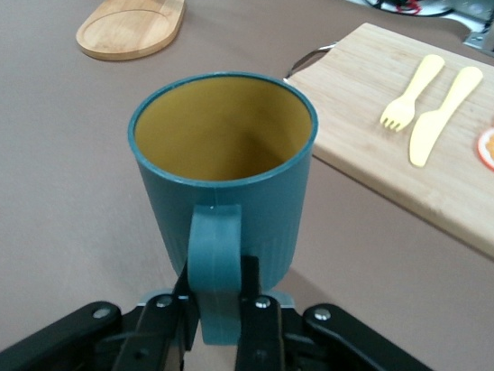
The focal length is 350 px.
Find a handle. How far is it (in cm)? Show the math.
Position in the image: (215, 245)
Opposite edges: (187, 274), (241, 274)
Size in the image = 241 - 187 = 54 px
Physical size: about 1.8 cm
Distance from the camera = focal length * physical size / size in the image = 350 * 1.8 / 54 = 11.7 cm
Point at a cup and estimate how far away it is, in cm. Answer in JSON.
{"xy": [223, 172], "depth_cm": 20.5}
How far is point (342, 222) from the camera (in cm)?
28.1
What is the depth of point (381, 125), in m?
0.334
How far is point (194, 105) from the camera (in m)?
0.176
